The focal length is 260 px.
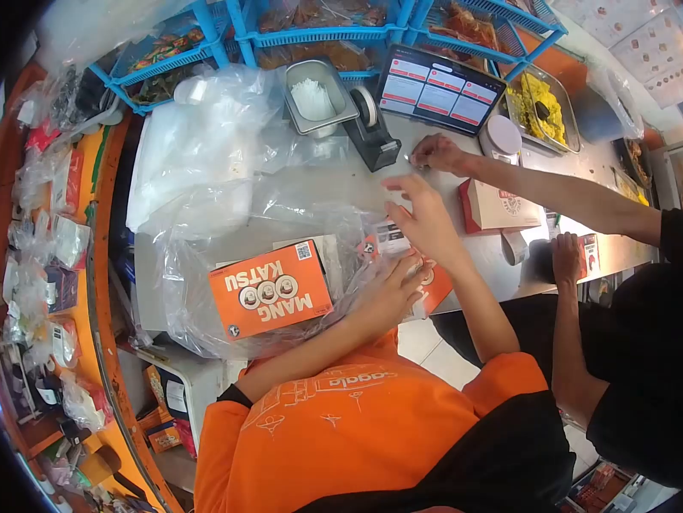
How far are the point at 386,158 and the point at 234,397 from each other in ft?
1.515

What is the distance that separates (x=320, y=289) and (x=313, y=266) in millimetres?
34

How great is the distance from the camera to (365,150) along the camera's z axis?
47.6 centimetres

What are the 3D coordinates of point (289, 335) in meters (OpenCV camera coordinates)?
(-0.077, 0.114, 0.367)

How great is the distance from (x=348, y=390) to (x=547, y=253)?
580 millimetres

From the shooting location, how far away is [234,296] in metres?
0.363

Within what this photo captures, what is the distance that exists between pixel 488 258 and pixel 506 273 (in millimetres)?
59

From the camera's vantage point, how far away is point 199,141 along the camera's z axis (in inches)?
16.11

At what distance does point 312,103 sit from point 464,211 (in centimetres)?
38.1

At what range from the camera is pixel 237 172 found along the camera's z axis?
1.368 ft

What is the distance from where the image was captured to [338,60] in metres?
0.506

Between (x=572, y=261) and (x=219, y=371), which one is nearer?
(x=572, y=261)

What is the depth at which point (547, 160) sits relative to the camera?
20.50 inches

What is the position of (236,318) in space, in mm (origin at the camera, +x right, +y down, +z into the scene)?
(-158, 91, 363)

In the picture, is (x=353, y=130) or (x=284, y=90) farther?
(x=353, y=130)

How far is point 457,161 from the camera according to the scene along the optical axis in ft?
1.310

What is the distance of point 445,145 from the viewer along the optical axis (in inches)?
16.26

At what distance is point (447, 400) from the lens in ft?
0.715

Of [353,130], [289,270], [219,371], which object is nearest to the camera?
[289,270]

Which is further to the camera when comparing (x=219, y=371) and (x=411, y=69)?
(x=219, y=371)

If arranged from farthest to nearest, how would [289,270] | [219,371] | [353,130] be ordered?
[219,371] → [353,130] → [289,270]

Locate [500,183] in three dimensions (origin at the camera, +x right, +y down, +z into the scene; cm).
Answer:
(26.2, -12.4, 36.8)

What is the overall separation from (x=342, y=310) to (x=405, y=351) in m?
1.099
